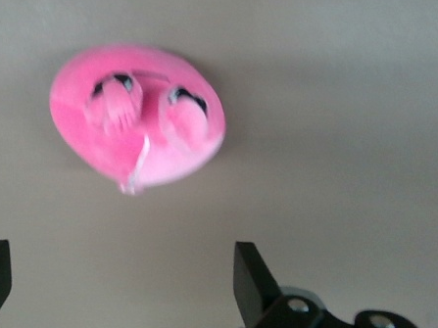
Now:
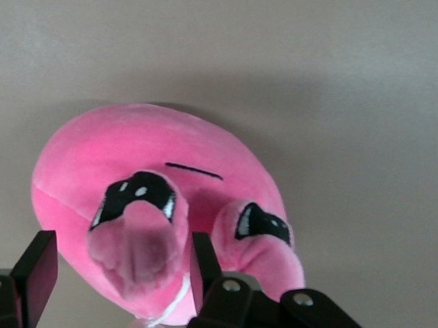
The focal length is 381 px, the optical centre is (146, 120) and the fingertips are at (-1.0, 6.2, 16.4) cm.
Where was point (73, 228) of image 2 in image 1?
[76, 115]
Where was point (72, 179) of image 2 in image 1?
[75, 88]
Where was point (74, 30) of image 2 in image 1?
out of view
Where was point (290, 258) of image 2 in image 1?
[199, 112]
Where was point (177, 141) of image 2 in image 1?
[138, 57]
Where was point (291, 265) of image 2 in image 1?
[199, 116]
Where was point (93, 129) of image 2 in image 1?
[86, 55]
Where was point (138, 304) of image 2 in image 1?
[121, 166]
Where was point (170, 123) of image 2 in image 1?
[137, 50]
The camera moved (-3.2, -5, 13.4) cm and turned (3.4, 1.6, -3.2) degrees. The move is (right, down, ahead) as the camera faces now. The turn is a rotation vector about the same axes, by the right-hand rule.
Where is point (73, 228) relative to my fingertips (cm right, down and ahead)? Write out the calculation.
Same point in image 1: (76, 115)
Lens distortion: small
With the camera's turn undone = (76, 115) rotated by (-3.4, -1.6, 3.2) degrees = (65, 133)
Disparity in y = 133 − 228 = -95 px
Pixels from centre = 133 − 120 = 13 px
Depth = (focal length × move down − pixels from centre × move ahead) / disparity = (381 × (-5) − 13 × 13.4) / (-95) = (-1905 − 174.2) / (-95) = -2079.2 / (-95) = 21.9 cm
Right of the camera = (x − centre x) × depth / focal length = (73 − 146) × 21.9 / 381 = -4.2 cm
Down from the camera = (y − centre y) × depth / focal length = (228 − 120) × 21.9 / 381 = 6.2 cm
From the fingertips = (right, down, depth) − fingertips = (-4.2, 6.2, 21.9) − (-1.0, 6.2, 16.4) = (-3.2, 0.0, 5.5) cm
Would the fingertips close on that exact spot? no
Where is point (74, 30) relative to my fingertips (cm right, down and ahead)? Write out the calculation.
Same point in image 1: out of view, so can't triangulate
Depth ≈ 33.0 cm
Right of the camera = (x − centre x) × depth / focal length = (74 − 146) × 33.0 / 381 = -6.2 cm
Down from the camera = (y − centre y) × depth / focal length = (30 − 120) × 33.0 / 381 = -7.8 cm
From the fingertips = (right, down, depth) − fingertips = (-6.2, -7.8, 33.0) − (-1.0, 6.2, 16.4) = (-5.2, -14.0, 16.6) cm
Would the fingertips close on that exact spot? no
